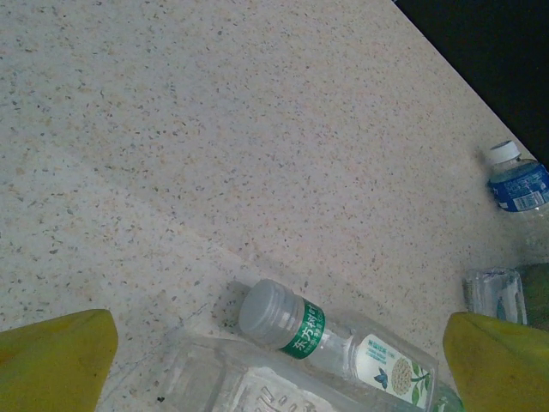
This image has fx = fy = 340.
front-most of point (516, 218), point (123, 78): point (123, 78)
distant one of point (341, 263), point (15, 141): point (341, 263)
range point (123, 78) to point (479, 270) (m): 0.43
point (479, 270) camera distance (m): 0.40
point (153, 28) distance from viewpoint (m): 0.27
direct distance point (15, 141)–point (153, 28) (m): 0.14
